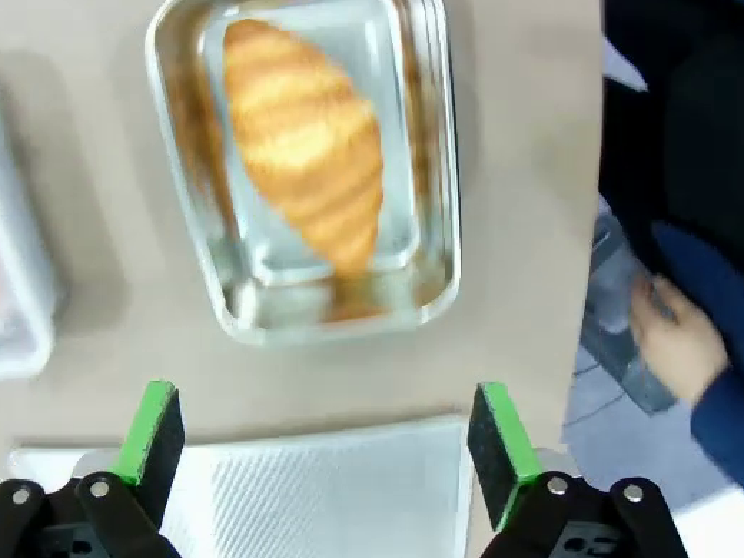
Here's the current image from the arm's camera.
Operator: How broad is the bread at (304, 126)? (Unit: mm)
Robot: 67 millimetres
